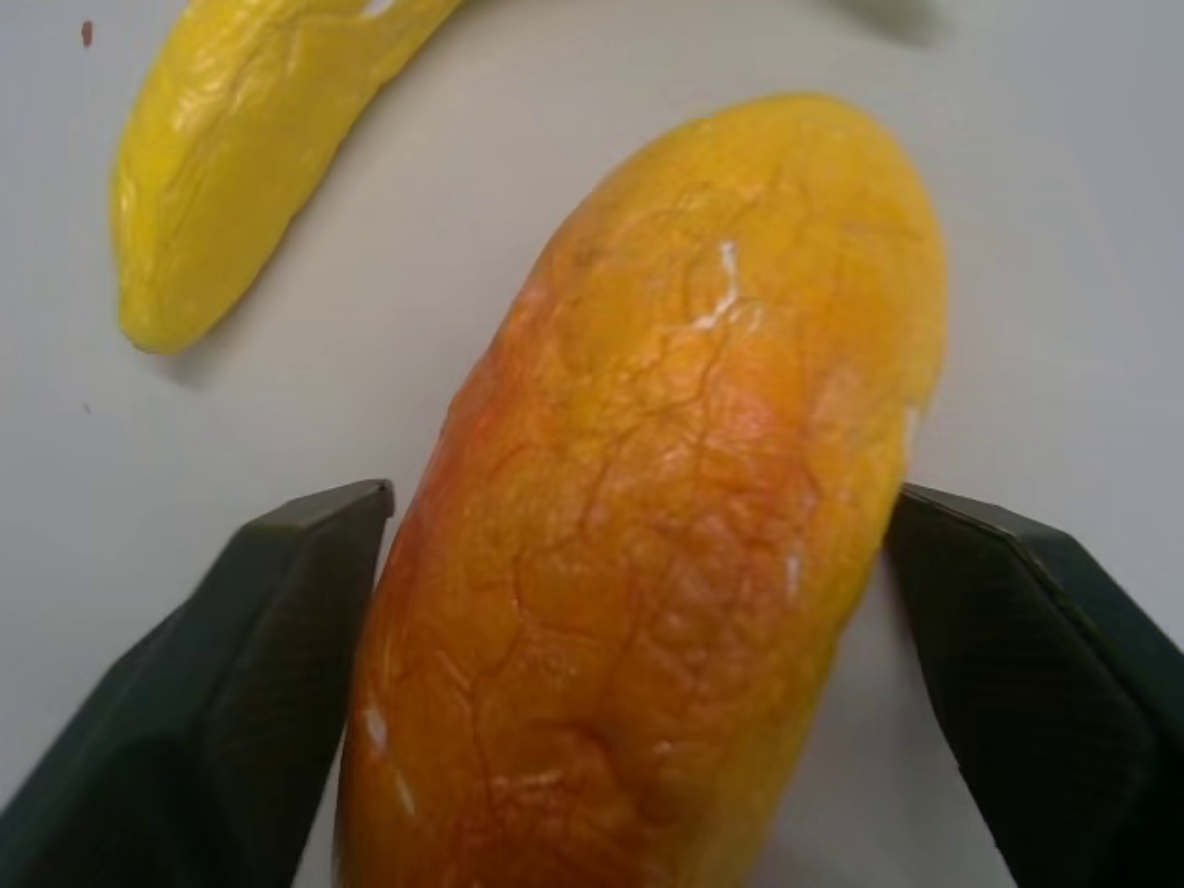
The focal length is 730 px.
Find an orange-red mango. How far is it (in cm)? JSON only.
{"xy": [666, 539], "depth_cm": 5.9}
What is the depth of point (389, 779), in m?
0.063
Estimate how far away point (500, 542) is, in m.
0.061
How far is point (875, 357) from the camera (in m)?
0.066
